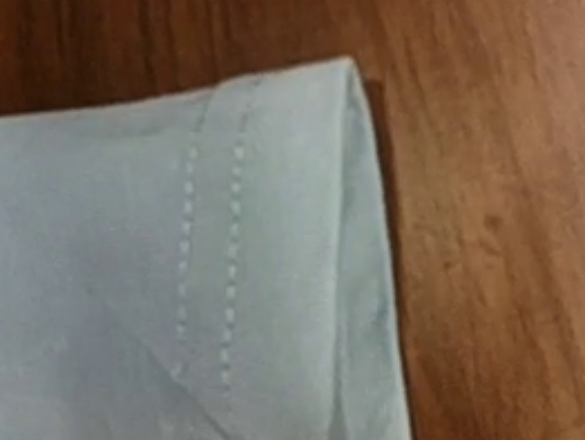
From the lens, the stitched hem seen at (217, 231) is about 4.5 in away.
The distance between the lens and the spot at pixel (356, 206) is 4.4 in.
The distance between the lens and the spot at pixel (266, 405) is 4.4 in.
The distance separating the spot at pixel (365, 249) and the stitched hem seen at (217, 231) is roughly 0.9 in.
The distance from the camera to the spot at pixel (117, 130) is 4.8 in.
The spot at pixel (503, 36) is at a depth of 4.5 in.
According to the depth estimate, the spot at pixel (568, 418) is 4.3 in from the camera.
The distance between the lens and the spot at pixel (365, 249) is 4.4 in.
